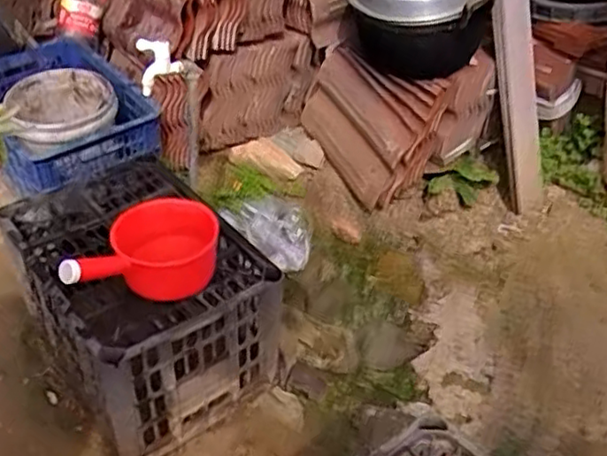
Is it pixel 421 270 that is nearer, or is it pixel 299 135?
pixel 421 270

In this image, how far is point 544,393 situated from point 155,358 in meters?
0.792

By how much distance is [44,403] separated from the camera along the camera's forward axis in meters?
1.286

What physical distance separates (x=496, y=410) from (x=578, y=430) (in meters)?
0.149

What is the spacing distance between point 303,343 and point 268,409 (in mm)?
204

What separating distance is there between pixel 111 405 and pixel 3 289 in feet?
1.845

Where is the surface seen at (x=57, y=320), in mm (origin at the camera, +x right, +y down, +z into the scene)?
(-464, 173, 1225)

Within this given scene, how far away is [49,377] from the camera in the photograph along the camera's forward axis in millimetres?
1330

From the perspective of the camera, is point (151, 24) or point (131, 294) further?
point (151, 24)

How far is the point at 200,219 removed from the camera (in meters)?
1.168

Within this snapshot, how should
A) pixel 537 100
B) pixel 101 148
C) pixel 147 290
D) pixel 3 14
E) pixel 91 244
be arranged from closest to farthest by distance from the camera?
pixel 147 290
pixel 91 244
pixel 101 148
pixel 537 100
pixel 3 14

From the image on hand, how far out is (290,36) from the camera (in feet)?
6.143

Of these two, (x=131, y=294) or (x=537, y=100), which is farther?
(x=537, y=100)

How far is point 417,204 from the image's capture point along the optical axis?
180.2 cm

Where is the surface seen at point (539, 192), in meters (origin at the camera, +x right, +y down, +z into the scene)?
(0.650, -0.098, 1.829)

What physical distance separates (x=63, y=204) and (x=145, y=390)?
450mm

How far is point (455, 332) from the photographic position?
1.466 m

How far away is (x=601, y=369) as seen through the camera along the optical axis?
55.45 inches

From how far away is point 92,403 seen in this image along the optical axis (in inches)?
49.95

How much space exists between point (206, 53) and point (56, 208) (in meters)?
0.671

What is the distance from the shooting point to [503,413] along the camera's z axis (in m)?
1.302

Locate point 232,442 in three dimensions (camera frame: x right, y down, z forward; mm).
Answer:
(-137, 410, 1261)

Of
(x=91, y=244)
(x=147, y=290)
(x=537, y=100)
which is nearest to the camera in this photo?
(x=147, y=290)
